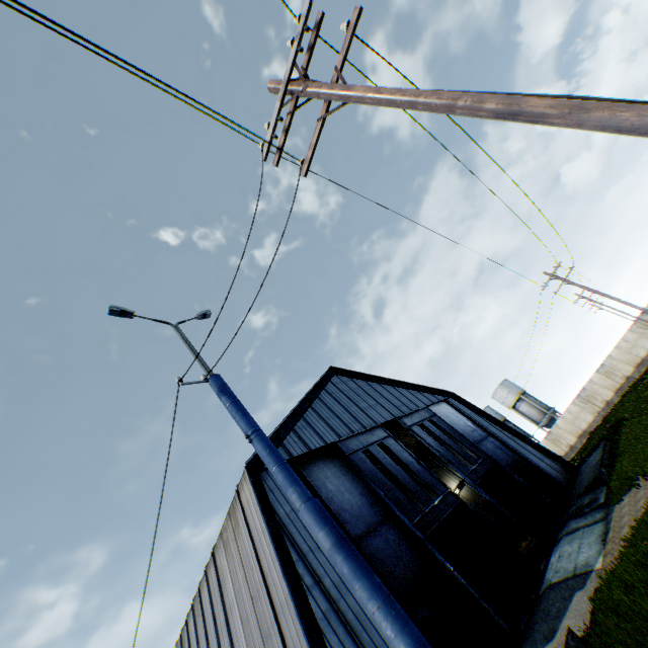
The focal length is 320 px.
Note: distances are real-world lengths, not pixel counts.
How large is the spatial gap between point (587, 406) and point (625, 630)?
42.5 m

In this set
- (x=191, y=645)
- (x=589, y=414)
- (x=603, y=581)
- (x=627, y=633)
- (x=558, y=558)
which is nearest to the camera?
(x=627, y=633)

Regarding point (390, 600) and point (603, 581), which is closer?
point (390, 600)

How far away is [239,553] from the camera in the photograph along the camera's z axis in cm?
1383

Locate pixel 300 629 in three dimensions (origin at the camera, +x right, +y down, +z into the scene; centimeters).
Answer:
(-71, 916, 972)

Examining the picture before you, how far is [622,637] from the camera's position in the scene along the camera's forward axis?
7.73m

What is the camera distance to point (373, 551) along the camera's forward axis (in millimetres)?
13844

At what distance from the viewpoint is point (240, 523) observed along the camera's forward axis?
555 inches

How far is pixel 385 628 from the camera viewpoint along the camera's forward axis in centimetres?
308

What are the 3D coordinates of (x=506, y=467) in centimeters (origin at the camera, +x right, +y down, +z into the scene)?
(1306, 1024, 2316)

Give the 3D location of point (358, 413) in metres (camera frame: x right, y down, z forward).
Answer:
(2.40, 6.15, 22.23)

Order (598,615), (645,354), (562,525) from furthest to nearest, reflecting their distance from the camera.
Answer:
1. (645,354)
2. (562,525)
3. (598,615)

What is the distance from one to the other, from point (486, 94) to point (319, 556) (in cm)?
1440

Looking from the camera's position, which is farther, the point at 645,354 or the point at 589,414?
the point at 589,414

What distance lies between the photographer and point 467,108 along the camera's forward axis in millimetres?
3393

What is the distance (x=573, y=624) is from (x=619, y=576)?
2503mm

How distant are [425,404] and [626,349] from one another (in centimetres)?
3016

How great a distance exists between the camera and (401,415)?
23.7 m

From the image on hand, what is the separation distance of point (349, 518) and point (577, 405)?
41708 mm

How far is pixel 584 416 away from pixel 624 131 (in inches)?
2027

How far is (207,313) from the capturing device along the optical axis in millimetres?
7680

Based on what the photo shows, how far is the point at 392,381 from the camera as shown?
1129 inches

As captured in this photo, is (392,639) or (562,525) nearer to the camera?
(392,639)
